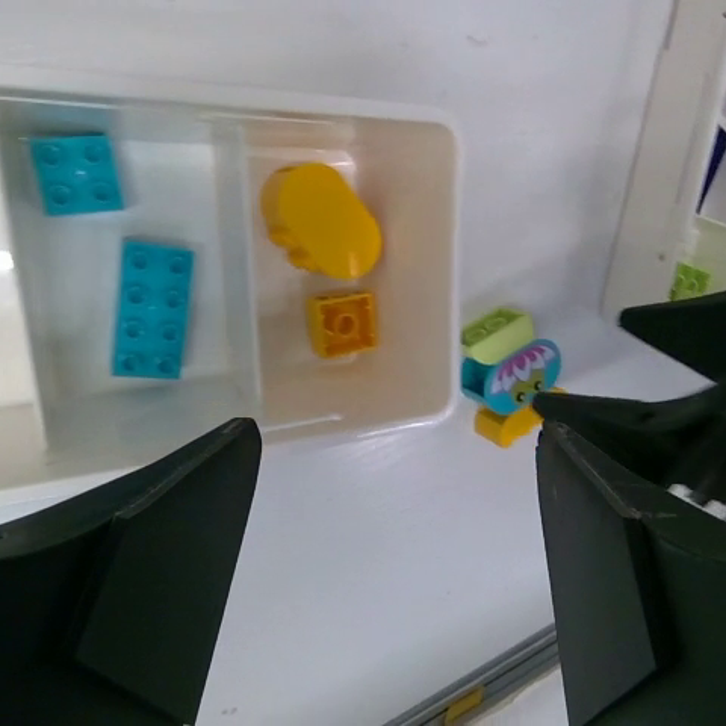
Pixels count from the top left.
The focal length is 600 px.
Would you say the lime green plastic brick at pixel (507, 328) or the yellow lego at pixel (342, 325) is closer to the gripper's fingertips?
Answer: the yellow lego
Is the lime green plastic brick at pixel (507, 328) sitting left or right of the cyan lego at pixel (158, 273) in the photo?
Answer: right
